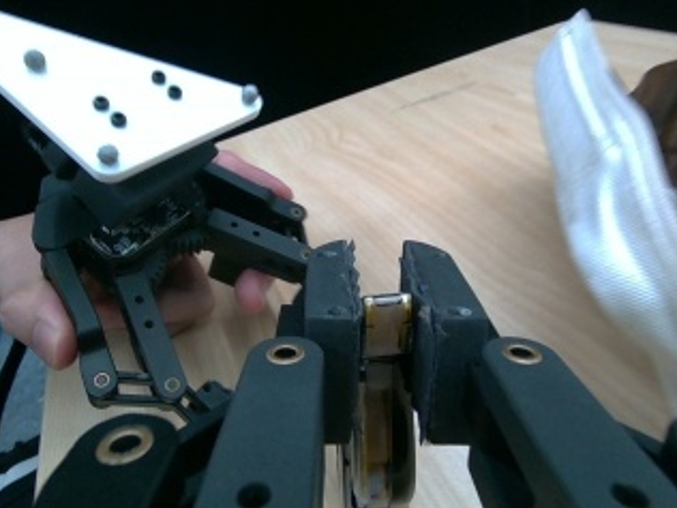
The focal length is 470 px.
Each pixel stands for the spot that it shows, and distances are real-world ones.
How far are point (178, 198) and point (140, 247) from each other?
27 mm

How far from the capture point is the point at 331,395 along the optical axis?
0.262ft

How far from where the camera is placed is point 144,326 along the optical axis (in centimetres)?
16.7

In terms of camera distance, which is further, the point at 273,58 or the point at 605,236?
the point at 273,58

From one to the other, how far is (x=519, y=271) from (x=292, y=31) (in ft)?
2.803

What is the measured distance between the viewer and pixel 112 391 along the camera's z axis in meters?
0.155

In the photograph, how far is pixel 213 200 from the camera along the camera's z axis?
213 mm

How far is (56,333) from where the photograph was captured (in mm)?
167

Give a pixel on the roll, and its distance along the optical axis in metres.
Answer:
(384,329), 0.089 metres

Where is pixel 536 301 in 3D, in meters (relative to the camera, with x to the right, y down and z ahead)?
(0.098, 0.023, 0.230)

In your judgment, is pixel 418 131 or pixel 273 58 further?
pixel 273 58

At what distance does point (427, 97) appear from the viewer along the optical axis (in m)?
0.449

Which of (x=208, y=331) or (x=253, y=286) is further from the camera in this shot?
(x=208, y=331)

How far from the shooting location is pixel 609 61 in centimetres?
43.9

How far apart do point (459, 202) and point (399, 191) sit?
45 mm

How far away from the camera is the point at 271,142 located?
1.440 ft

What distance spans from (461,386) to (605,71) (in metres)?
0.142

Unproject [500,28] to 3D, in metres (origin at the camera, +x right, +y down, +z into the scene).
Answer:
(0.427, -0.595, 1.225)
